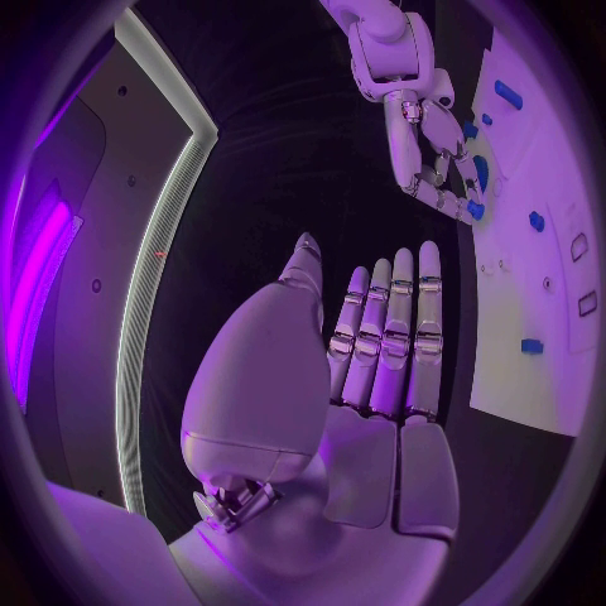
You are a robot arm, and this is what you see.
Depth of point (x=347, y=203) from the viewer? 72 centimetres
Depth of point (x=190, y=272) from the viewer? 89 centimetres
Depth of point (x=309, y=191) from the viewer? 79 centimetres
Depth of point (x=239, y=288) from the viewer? 77 centimetres
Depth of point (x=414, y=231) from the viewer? 58 centimetres
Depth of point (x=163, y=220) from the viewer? 92 centimetres
